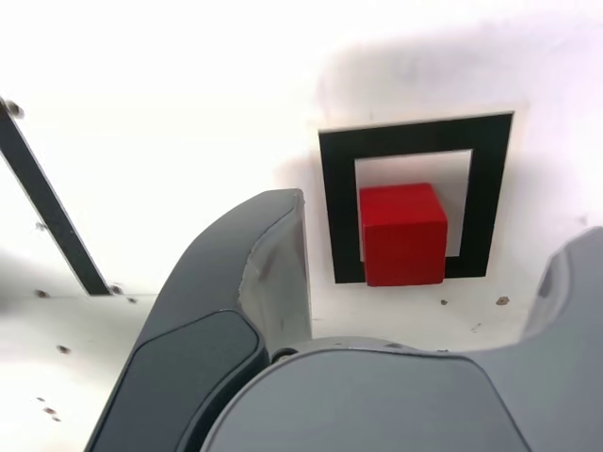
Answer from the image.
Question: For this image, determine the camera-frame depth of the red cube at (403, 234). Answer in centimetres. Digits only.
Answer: 18.0

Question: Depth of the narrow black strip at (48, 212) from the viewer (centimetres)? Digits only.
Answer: 24.0

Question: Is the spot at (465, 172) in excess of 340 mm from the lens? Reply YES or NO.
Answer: NO

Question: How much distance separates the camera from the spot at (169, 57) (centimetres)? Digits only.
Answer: 18.1

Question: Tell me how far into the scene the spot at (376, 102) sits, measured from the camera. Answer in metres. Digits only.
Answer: 0.183

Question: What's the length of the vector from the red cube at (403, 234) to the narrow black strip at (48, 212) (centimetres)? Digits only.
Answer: 22.5

